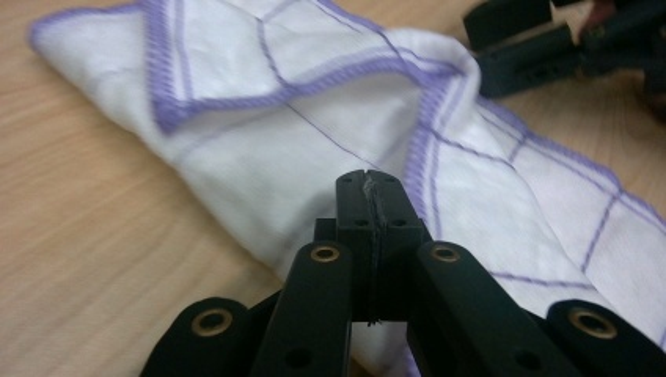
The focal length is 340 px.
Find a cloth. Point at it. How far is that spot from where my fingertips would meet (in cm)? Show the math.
Where the fingertips would meet: pixel (362, 211), depth ≈ 11.4 cm
Cloth: pixel (278, 96), depth ≈ 12.2 cm
Forward = object depth - fingertip depth = 12.2 - 11.4 = 0.8 cm
Right of the fingertips ≈ -2.9 cm
Down from the fingertips ≈ -4.0 cm
Total distance = sqrt(forward^2 + right^2 + down^2) = sqrt(0.8^2 + (-2.9)^2 + (-4.0)^2) = 5.0 cm
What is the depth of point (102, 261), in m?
0.107
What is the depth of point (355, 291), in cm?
7.9
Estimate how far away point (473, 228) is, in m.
0.106
